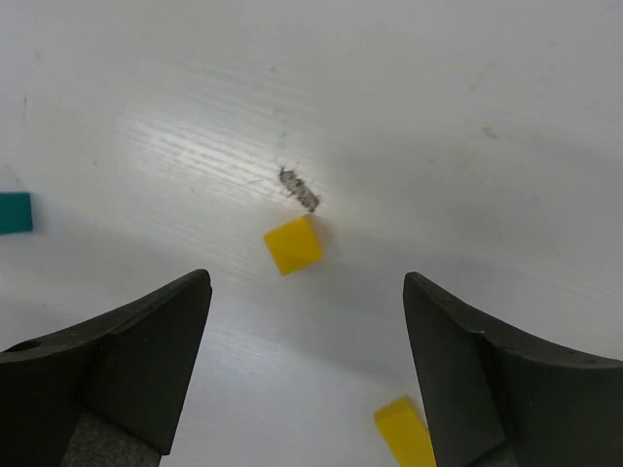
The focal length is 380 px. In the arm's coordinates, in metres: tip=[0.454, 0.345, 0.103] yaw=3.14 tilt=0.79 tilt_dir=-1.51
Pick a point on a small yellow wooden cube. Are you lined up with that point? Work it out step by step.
Small yellow wooden cube: pixel (293, 244)
Spot straight below the gripper: (317, 257)
Offset right in the image: about -0.013 m
Offset up in the image: about 0.007 m
Image right, in the arm's axes = (cos(yaw), sin(yaw)) = (cos(3.14), sin(3.14)) = (-1.000, 0.002)
Image up, in the arm's axes = (-sin(yaw), cos(yaw)) = (-0.002, -1.000)
Move = offset right * image right + offset up * image up = -0.013 * (-1.000, 0.002) + 0.007 * (-0.002, -1.000) = (0.013, -0.007) m
New position = tip + move = (0.454, 0.345) + (0.013, -0.007) = (0.467, 0.338) m
Length of the move = sqrt(0.013^2 + (-0.007)^2) = 0.015 m
Lined up (within 0.02 m)? 0.015 < 0.02, so yes
